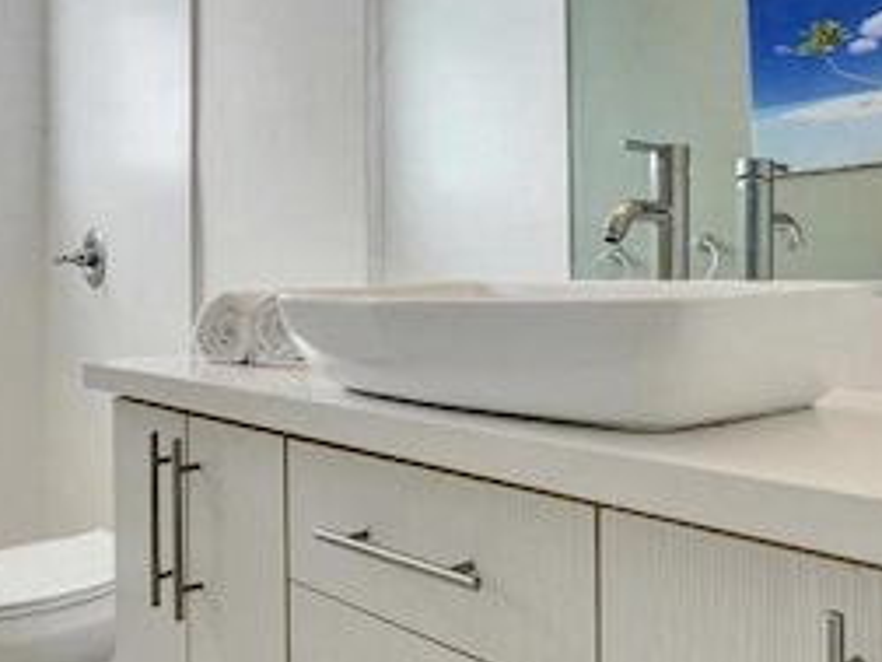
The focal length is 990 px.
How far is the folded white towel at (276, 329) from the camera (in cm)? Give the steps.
Edge pixels: (279, 292), (279, 366)
Real size ~ 11.3 cm
Size in the image = 366 - 292 = 74 px
Depth = focal length * real size / size in the image = 990 * 11.3 / 74 = 151.2 cm
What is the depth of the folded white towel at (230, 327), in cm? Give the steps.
Edge pixels: (227, 291), (227, 364)
Real size ~ 11.7 cm
Size in the image = 364 - 291 = 73 px
Depth = focal length * real size / size in the image = 990 * 11.7 / 73 = 158.7 cm
